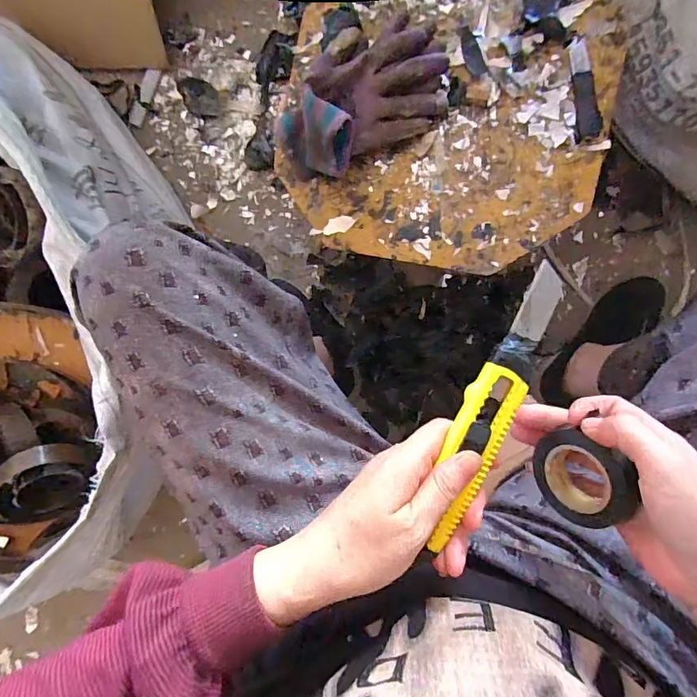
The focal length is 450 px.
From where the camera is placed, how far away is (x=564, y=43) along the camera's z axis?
480mm

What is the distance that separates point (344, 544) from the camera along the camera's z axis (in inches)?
9.18

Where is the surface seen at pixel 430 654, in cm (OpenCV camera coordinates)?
(4.2, 15.6, 22.7)

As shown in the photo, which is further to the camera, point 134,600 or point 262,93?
point 262,93

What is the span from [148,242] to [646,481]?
381mm

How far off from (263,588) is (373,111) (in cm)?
46.0

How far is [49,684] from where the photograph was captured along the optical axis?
0.732 ft

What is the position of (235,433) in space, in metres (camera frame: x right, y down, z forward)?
(-0.092, 0.070, 0.367)

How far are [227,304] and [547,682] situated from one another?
32.8cm

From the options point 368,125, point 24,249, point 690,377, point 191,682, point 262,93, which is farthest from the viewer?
point 262,93

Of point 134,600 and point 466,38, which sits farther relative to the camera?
point 466,38

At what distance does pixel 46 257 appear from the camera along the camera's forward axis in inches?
21.18

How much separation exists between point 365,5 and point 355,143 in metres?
0.18

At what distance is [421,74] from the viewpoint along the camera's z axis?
469mm

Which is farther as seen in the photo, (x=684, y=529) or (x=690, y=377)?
(x=690, y=377)

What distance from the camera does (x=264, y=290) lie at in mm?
435

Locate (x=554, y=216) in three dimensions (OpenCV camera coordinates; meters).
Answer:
(0.222, -0.142, 0.480)

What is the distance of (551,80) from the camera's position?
0.48 m

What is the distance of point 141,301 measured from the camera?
350 mm

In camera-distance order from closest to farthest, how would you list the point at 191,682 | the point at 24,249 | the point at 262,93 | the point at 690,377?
the point at 191,682, the point at 690,377, the point at 24,249, the point at 262,93

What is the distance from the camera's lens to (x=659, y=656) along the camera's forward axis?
30.5cm

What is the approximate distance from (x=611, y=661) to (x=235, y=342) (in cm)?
33.9

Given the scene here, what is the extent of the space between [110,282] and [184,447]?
5.55 inches
